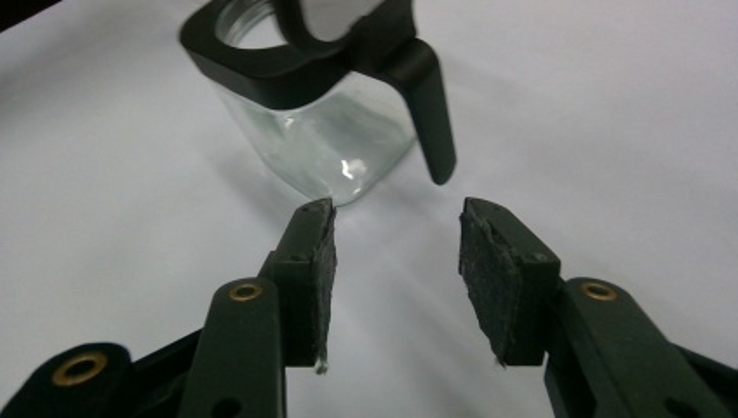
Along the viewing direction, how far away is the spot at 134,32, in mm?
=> 334
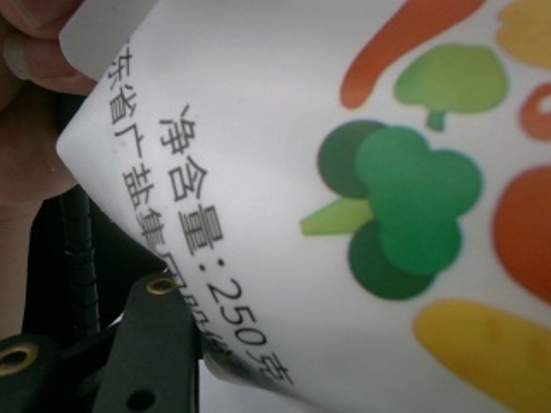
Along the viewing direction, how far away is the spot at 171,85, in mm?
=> 67
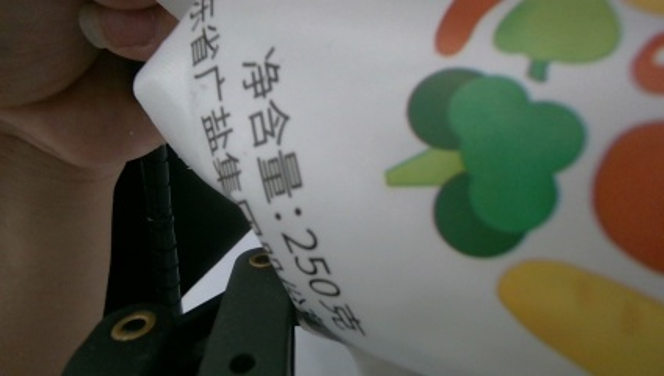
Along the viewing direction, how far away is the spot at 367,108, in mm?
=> 54
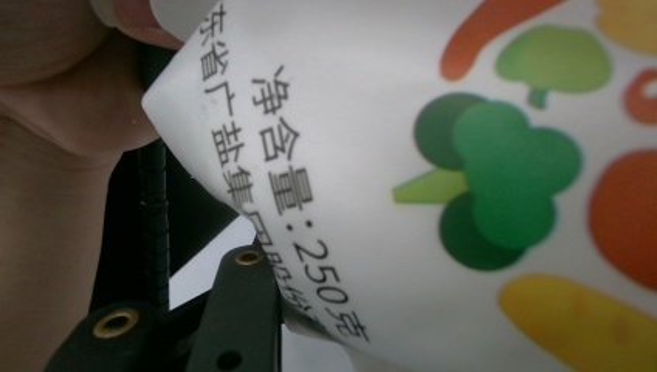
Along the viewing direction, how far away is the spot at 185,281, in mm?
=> 355
